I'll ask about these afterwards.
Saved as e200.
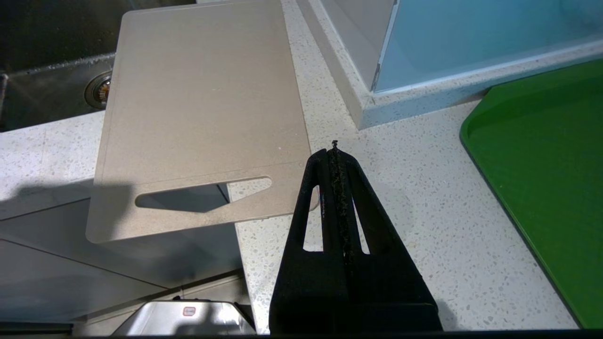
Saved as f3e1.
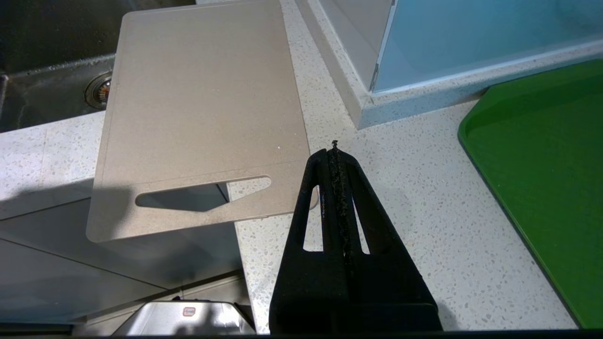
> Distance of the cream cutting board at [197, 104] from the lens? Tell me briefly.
15.2in, roughly.
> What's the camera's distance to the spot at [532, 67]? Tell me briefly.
Roughly 14.2in from the viewpoint.
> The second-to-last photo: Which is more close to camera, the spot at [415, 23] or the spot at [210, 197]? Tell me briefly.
The spot at [415, 23], by the look of it.
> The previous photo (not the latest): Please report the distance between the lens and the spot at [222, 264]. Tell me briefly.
34.6in from the camera.
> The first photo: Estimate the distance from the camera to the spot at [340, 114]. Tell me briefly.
It's 14.7in away.
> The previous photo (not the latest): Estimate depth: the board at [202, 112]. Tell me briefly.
I'd say 14.8in.
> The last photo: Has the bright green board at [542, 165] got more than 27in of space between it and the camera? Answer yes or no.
no
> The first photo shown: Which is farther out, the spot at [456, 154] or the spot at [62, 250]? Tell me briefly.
That would be the spot at [62, 250].
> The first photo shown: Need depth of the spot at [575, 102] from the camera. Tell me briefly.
It's 14.9in away.
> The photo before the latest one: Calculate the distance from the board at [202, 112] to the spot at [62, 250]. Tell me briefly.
14.0in or so.
